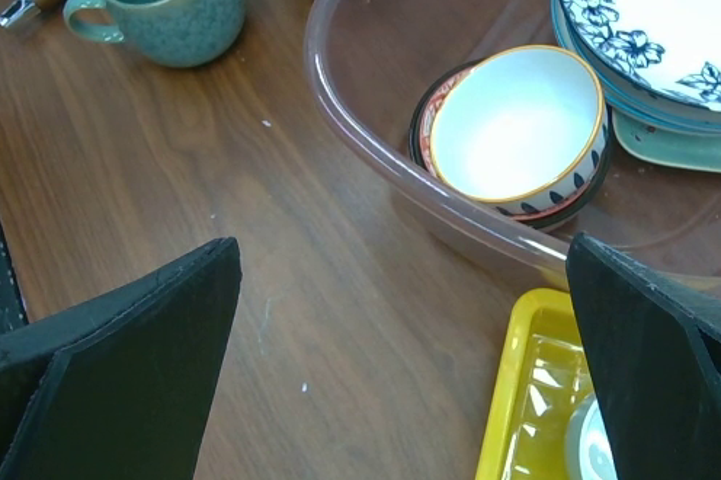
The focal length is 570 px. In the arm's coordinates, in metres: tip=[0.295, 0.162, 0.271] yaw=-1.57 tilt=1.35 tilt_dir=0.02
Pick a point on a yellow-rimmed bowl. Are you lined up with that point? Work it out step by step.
Yellow-rimmed bowl: at (519, 131)
Going straight down, the gripper lands at: (440, 382)
Gap right in the picture ≈ 0.058 m
Gap up in the picture ≈ 0.149 m
Picture right, in the arm's axes = (cos(yaw), sin(yaw)) = (cos(-1.57), sin(-1.57)) = (0.001, -1.000)
Picture up, in the arm's axes = (-sin(yaw), cos(yaw)) = (1.000, 0.001)
Move = gap right × picture right + gap up × picture up = 0.058 × (0.001, -1.000) + 0.149 × (1.000, 0.001) = (0.149, -0.058) m
Target = tip + move = (0.295, 0.162) + (0.149, -0.058) = (0.444, 0.104) m
Distance to move = √(0.149² + (-0.058)²) = 0.160 m
Lined up (within 0.02 m)? 0.160 ≥ 0.02, so no
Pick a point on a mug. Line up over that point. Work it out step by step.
Mug: at (183, 25)
Going straight down, the gripper lands at: (440, 382)
Gap right in the picture ≈ -0.193 m
Gap up in the picture ≈ 0.259 m
Picture right, in the arm's axes = (cos(yaw), sin(yaw)) = (cos(-1.57), sin(-1.57)) = (0.001, -1.000)
Picture up, in the arm's axes = (-sin(yaw), cos(yaw)) = (1.000, 0.001)
Move = gap right × picture right + gap up × picture up = -0.193 × (0.001, -1.000) + 0.259 × (1.000, 0.001) = (0.259, 0.193) m
Target = tip + move = (0.295, 0.162) + (0.259, 0.193) = (0.554, 0.355) m
Distance to move = √(0.259² + 0.193²) = 0.323 m
Lined up already (within 0.02 m)? 0.323 ≥ 0.02, so no
